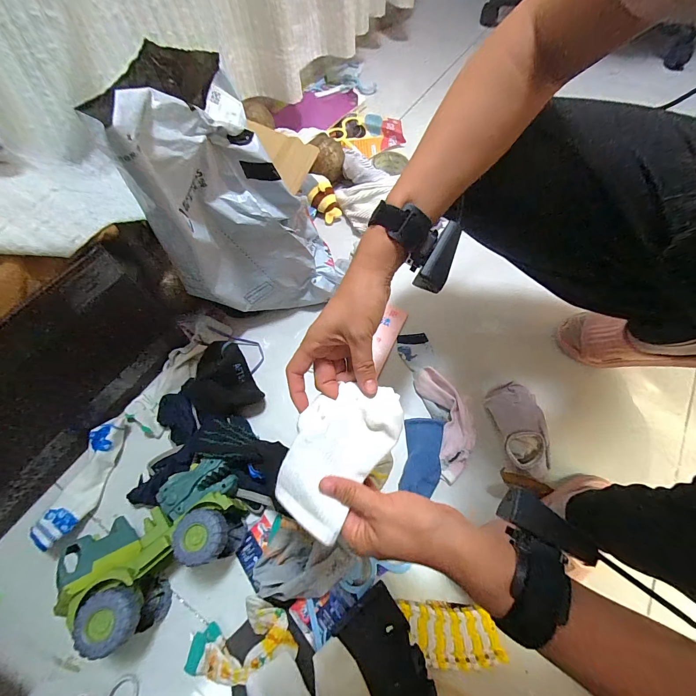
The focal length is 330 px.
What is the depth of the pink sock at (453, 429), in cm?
52.6
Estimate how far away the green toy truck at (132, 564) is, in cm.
43.0
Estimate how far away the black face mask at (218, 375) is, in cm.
56.5
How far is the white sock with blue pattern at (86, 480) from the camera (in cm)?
49.8
